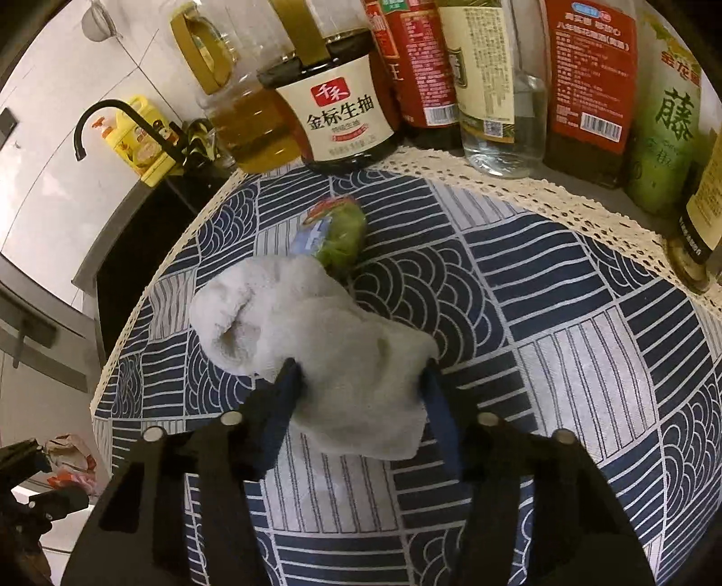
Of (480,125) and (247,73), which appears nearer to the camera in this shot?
(480,125)

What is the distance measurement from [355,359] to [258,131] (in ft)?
0.85

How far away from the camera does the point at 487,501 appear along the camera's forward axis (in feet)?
0.15

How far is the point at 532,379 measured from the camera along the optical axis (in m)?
0.11

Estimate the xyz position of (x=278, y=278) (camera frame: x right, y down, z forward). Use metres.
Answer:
(-0.039, -0.010, 0.131)

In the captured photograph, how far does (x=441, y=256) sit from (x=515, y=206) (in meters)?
0.07

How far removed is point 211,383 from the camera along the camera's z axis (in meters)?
0.17

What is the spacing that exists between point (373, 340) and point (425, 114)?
17.8 centimetres

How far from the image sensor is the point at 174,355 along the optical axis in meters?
0.19

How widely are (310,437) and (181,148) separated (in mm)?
657

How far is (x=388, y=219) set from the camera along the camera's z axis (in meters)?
0.18

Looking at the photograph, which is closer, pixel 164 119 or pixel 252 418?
pixel 252 418

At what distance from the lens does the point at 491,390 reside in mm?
113

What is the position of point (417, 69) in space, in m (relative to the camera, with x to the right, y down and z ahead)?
(0.041, -0.159, 0.139)

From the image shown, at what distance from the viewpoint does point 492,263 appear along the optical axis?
0.14 metres

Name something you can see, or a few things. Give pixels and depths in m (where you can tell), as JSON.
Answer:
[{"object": "blue patterned tablecloth", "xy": [542, 361], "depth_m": 0.109}, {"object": "crumpled white cloth", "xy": [316, 343], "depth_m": 0.101}, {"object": "tap", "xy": [120, 104]}]

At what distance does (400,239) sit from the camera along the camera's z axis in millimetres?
170

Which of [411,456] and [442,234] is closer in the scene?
[411,456]
